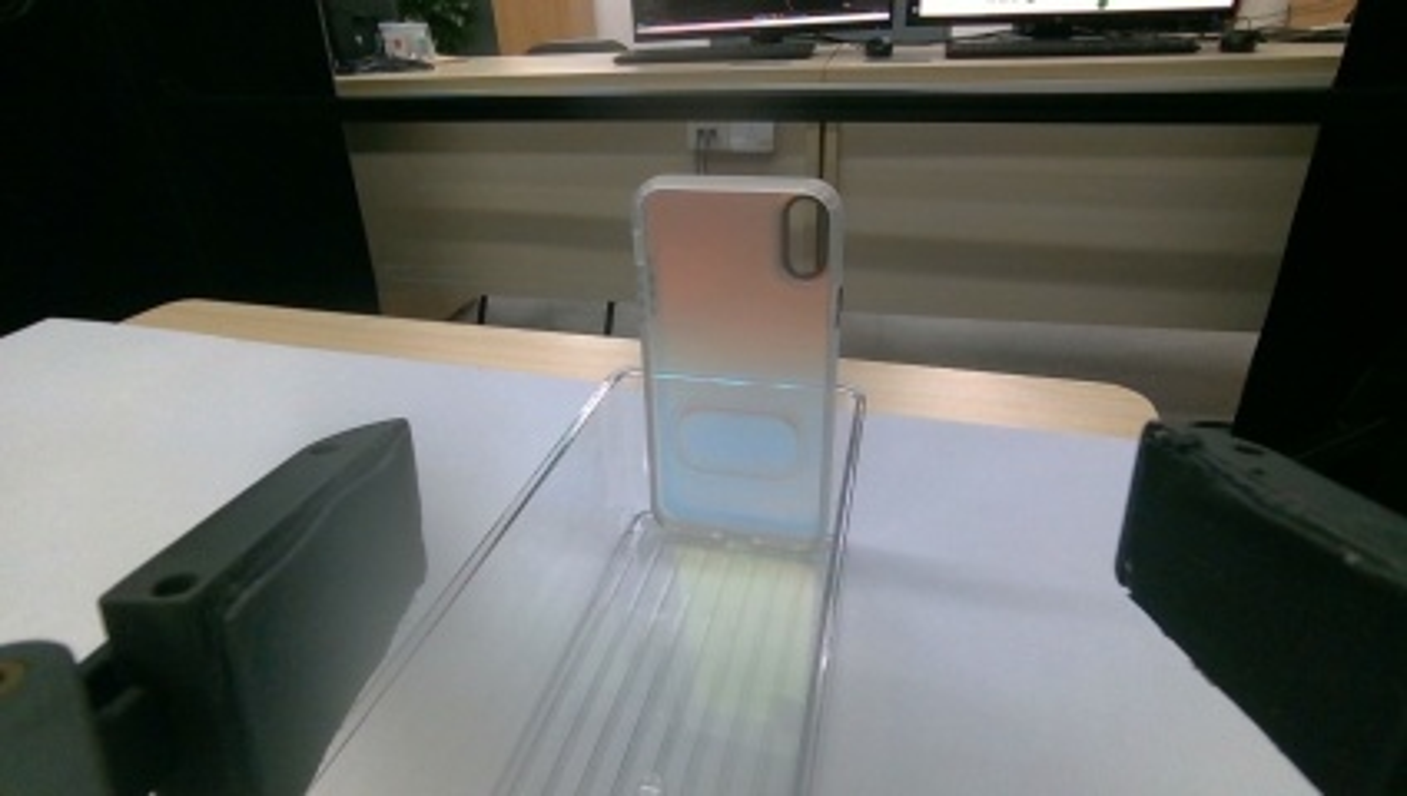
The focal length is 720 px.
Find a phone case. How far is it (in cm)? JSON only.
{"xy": [735, 233], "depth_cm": 24.7}
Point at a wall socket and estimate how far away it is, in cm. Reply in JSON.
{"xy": [721, 137], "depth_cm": 137.4}
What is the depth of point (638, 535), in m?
0.308
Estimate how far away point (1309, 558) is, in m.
0.066
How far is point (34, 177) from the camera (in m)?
1.004
